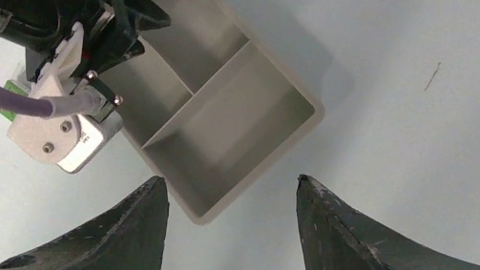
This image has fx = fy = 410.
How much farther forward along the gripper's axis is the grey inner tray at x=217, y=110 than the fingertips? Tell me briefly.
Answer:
17.7 centimeters or so.
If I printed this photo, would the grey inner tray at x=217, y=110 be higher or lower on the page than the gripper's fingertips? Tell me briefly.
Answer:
In the photo, the grey inner tray at x=217, y=110 appears higher than the gripper's fingertips.
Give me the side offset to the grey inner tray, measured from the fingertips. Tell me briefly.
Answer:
1.5 centimeters to the left or so.
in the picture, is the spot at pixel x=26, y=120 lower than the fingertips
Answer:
No.
